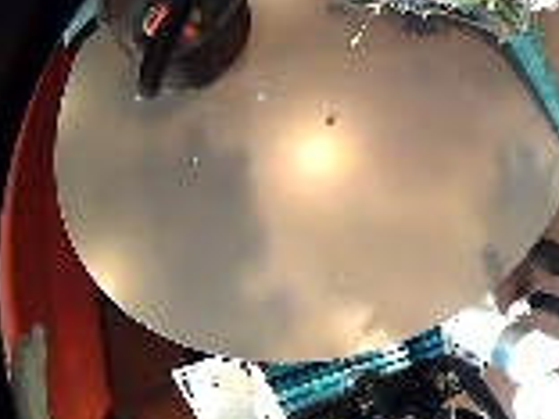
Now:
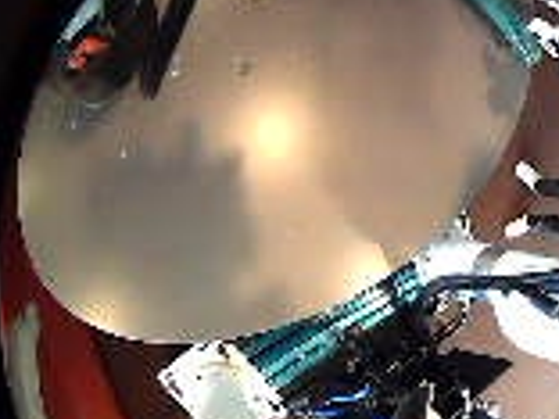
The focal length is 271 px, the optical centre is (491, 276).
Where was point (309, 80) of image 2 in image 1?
[385, 145]
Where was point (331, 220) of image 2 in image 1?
[380, 277]
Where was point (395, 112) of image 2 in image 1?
[454, 189]
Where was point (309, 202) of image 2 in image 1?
[365, 257]
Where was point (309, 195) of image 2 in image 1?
[366, 251]
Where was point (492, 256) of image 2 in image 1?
[517, 333]
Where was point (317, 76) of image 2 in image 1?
[392, 143]
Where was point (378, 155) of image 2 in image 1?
[432, 226]
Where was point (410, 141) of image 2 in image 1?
[462, 217]
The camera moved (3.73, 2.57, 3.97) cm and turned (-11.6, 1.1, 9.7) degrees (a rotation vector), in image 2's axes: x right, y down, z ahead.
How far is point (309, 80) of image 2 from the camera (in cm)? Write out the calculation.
Same point in image 1: (385, 145)
Lens distortion: too large to triangulate
Depth ≈ 22.1 cm
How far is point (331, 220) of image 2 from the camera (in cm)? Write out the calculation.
Same point in image 1: (380, 277)
Lens distortion: too large to triangulate
Depth ≈ 29.4 cm
